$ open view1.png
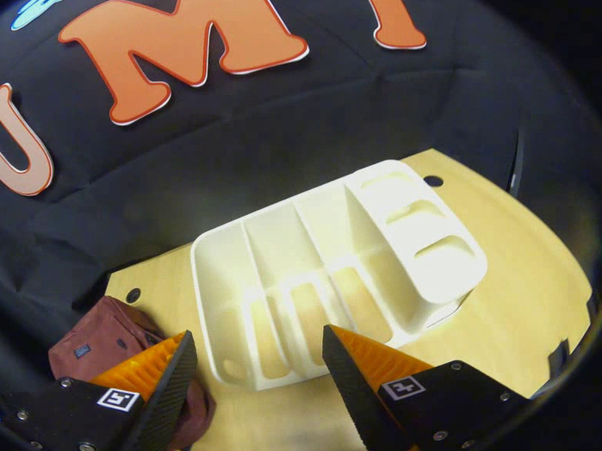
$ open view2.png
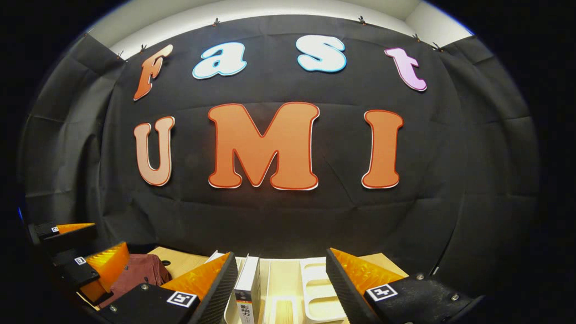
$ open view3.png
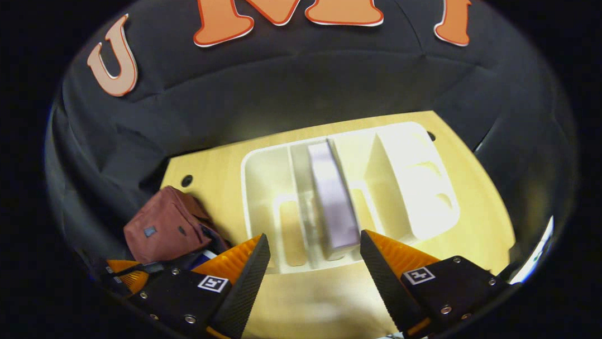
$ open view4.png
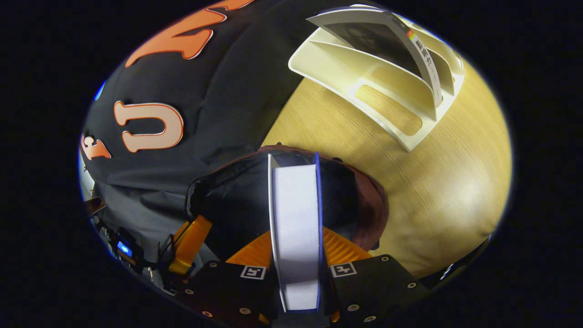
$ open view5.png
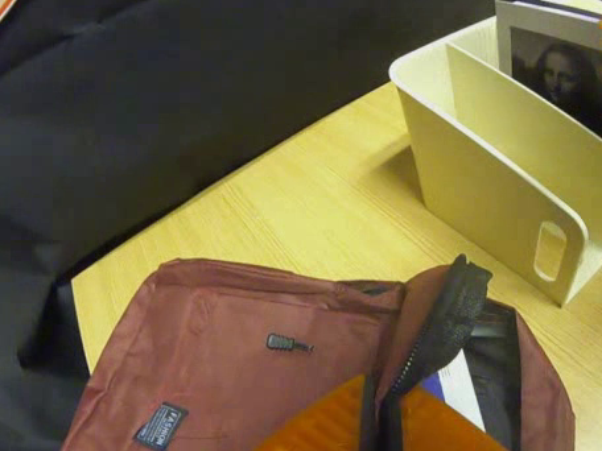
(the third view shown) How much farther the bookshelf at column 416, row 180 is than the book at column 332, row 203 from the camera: 6.1 cm.
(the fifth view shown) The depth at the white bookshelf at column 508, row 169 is 29.1 cm.
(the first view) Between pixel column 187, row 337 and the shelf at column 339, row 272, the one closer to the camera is pixel column 187, row 337.
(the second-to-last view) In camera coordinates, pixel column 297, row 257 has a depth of 9.0 cm.
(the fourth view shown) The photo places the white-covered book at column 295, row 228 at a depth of 9.9 cm.
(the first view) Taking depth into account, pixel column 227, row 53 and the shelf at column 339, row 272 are 46.0 cm apart.
